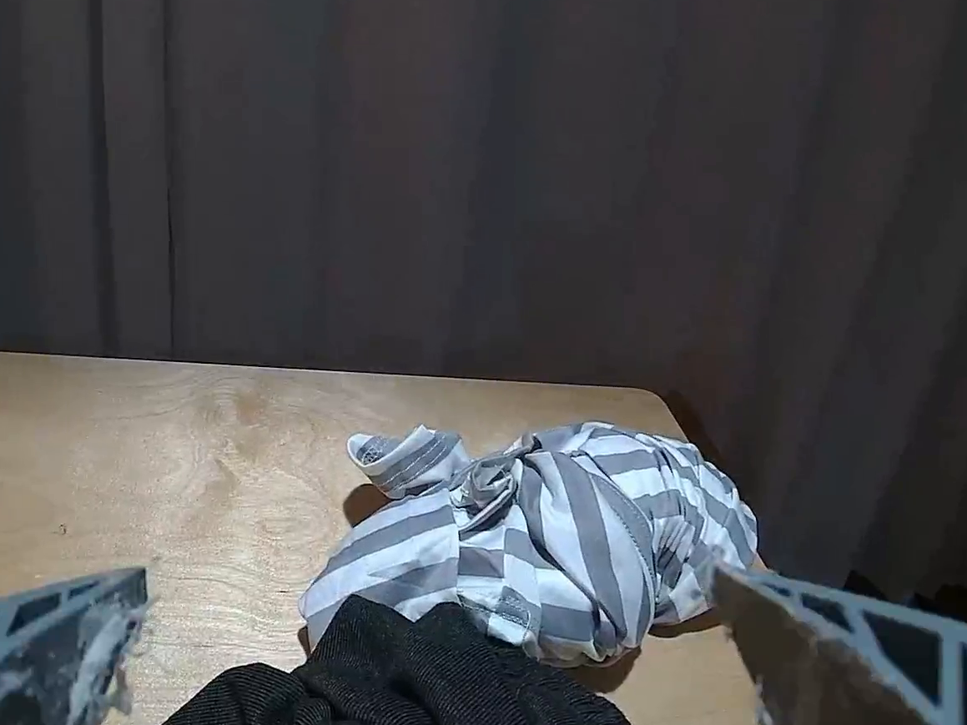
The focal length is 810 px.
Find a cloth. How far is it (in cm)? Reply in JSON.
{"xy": [576, 536], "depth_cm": 37.8}
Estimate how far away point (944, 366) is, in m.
1.355
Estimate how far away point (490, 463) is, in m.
0.395
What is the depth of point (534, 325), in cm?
122.9
